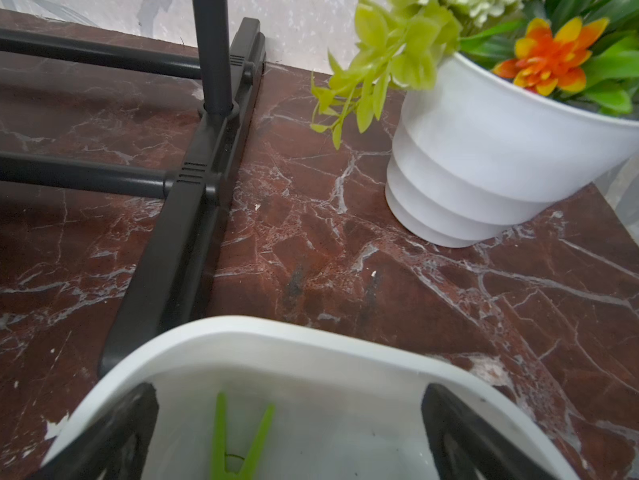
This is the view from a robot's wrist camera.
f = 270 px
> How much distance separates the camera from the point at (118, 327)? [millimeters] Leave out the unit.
110
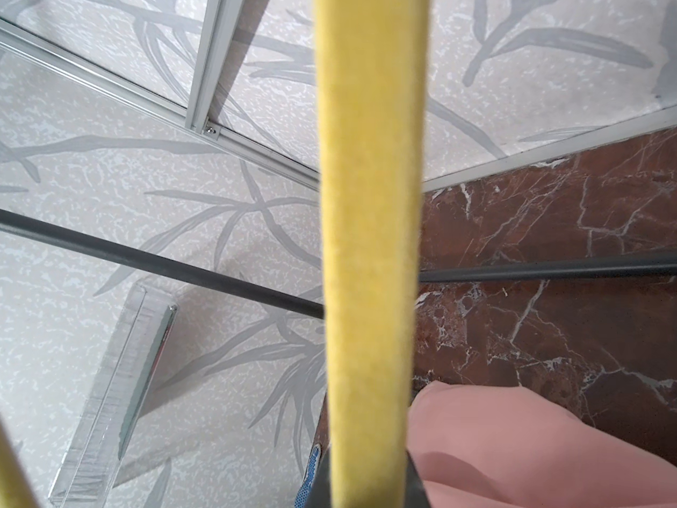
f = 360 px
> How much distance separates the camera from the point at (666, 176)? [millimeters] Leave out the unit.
307
